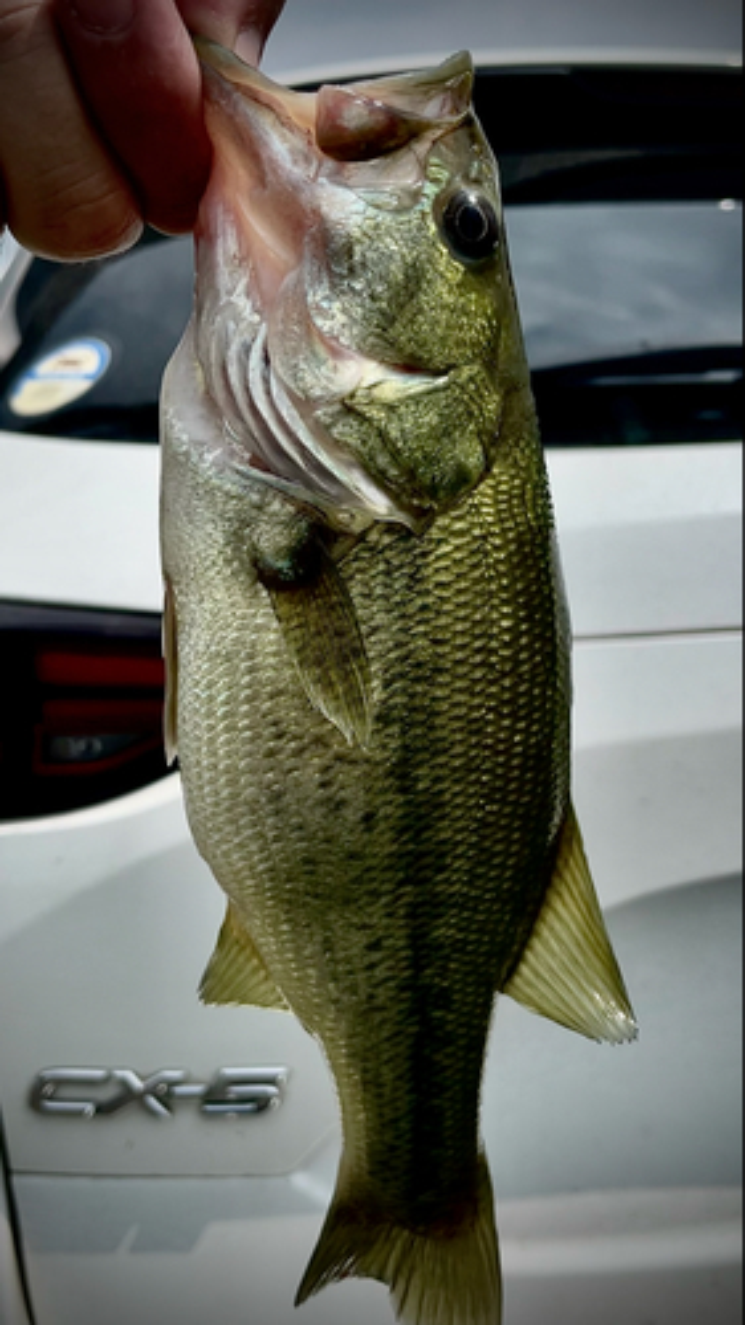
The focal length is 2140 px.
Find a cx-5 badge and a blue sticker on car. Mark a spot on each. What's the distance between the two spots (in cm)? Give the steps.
Cx-5 badge: pixel (155, 1093), depth ≈ 145.1 cm
Blue sticker on car: pixel (59, 377), depth ≈ 149.5 cm
Gap across the image ≈ 49.6 cm
Depth gap = 149.5 − 145.1 = 4.4 cm
Distance = √(gap across the image² + depth gap²) = √(49.6² + 4.4²) = 49.8 cm
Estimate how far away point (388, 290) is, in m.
1.105
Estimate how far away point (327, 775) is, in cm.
109.0
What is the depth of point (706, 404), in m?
1.654
